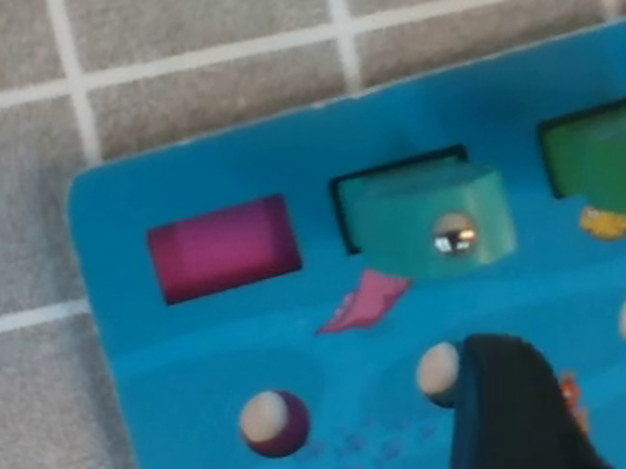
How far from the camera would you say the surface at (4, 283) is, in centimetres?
Looks like 18.9 cm.

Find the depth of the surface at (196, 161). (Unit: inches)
I'd estimate 7.2 in.

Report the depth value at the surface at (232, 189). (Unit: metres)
Close to 0.183 m.

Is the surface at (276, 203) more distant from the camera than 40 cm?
no

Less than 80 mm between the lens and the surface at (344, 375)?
no

